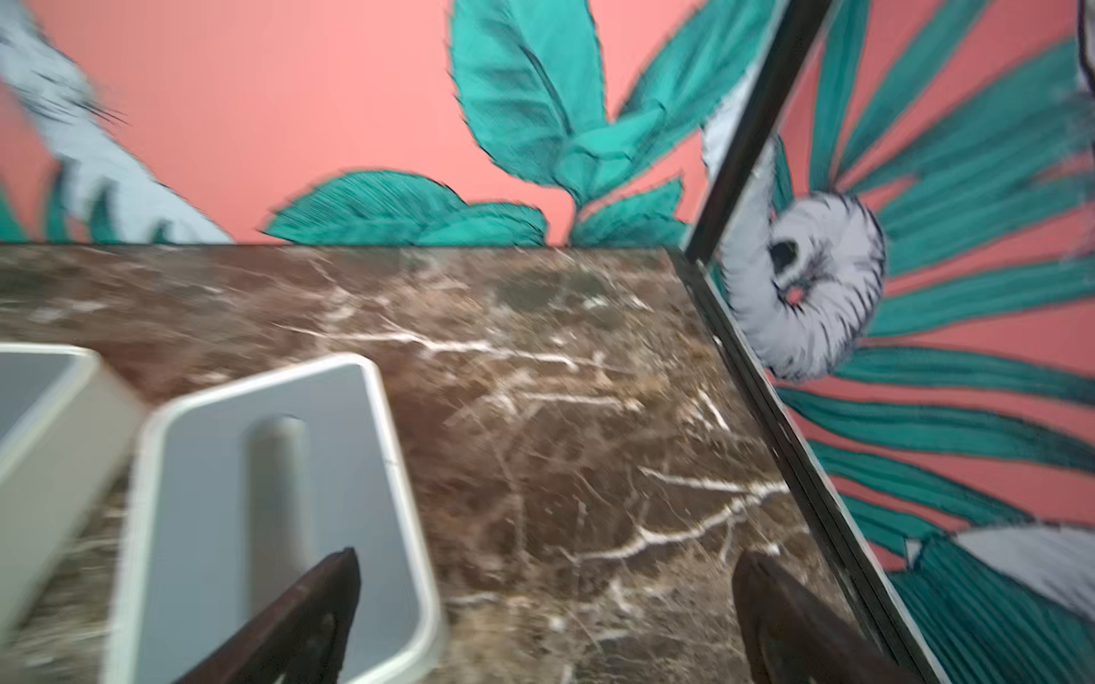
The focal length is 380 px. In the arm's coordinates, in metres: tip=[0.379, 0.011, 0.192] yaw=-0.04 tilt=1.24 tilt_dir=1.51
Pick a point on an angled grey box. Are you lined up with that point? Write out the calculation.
Angled grey box: at (267, 502)
Spot straight below the gripper: (520, 672)
Error right in the picture ~ -0.140 m
Error up in the picture ~ 0.057 m
Picture right, in the arm's axes = (cos(yaw), sin(yaw)) = (cos(-0.04), sin(-0.04)) = (0.999, -0.040)
Picture up, in the arm's axes = (-sin(yaw), cos(yaw)) = (0.040, 0.999)
Move = error right * picture right + error up * picture up = -0.140 * (0.999, -0.040) + 0.057 * (0.040, 0.999) = (-0.138, 0.063) m
Goal = tip + move = (0.379, 0.011) + (-0.138, 0.063) = (0.241, 0.074) m
Distance to move = sqrt((-0.138)**2 + 0.063**2) = 0.152 m
Lined up (within 0.02 m)? 0.152 >= 0.02, so no
